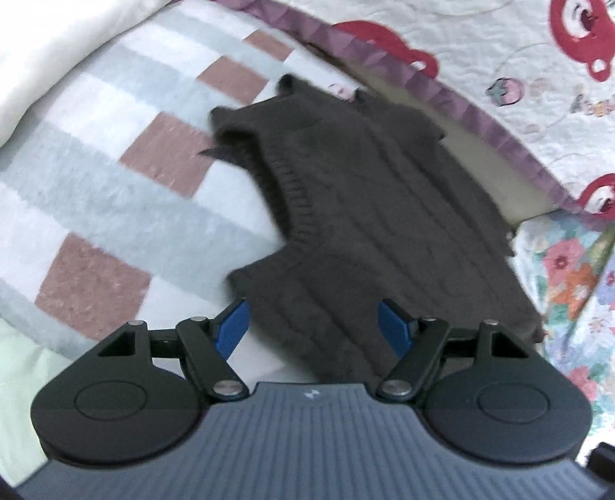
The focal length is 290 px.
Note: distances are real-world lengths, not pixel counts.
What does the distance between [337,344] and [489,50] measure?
1.621ft

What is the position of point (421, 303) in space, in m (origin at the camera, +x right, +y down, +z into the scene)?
(0.121, 0.059, 0.299)

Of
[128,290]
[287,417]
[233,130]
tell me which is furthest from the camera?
[233,130]

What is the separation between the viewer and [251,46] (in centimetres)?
31.7

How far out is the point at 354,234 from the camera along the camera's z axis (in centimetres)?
27.3

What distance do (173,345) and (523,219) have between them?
0.836m

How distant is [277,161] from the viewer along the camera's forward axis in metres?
0.255

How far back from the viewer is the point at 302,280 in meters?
0.226

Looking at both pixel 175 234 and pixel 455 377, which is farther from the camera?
pixel 175 234

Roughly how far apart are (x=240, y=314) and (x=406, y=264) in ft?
0.742

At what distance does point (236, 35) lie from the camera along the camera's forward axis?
1.018 feet

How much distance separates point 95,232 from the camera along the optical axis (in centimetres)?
15.3

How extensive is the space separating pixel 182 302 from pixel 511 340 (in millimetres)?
178

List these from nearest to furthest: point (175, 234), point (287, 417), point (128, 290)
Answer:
point (287, 417)
point (128, 290)
point (175, 234)

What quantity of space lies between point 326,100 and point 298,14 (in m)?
0.190

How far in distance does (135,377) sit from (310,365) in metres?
0.159

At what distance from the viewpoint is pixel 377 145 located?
349 millimetres

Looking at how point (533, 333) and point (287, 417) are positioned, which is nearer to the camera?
point (287, 417)

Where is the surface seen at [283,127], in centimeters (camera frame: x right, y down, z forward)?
(-2.8, -12.3, 27.3)

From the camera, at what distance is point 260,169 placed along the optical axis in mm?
248

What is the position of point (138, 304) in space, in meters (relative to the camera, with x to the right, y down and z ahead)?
(-0.108, 0.034, 0.155)

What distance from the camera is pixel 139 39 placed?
0.222m

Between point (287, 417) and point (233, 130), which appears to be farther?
point (233, 130)
